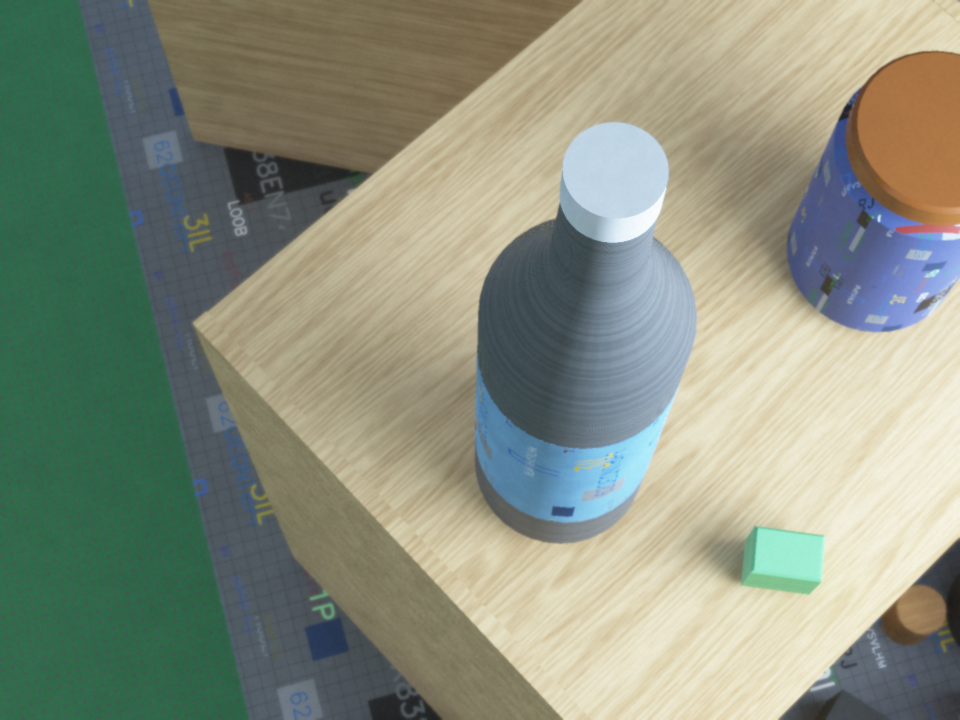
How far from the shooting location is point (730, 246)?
0.797 metres

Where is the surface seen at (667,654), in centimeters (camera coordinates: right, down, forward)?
(8.1, 12.8, 73.3)

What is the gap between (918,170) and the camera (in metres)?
0.664

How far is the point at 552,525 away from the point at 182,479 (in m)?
1.231

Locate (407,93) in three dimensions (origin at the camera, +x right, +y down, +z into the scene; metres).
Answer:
(-0.052, -0.190, 1.203)

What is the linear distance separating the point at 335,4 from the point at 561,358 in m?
0.612

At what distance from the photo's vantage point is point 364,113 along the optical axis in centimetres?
124.7

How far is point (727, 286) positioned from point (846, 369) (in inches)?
2.63

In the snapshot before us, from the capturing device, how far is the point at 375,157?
4.310 feet

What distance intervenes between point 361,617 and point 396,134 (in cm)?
36.5

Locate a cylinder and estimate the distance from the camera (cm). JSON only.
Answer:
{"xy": [914, 615], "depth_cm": 118.5}

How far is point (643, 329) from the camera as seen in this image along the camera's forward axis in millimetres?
549

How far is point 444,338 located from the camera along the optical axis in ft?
2.561

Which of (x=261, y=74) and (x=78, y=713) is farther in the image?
(x=78, y=713)

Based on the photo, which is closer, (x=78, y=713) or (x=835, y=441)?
(x=835, y=441)

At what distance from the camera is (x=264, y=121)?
50.90 inches

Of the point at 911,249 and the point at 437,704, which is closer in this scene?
the point at 911,249

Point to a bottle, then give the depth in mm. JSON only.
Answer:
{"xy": [581, 345], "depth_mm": 547}

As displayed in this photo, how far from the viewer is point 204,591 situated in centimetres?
185.2
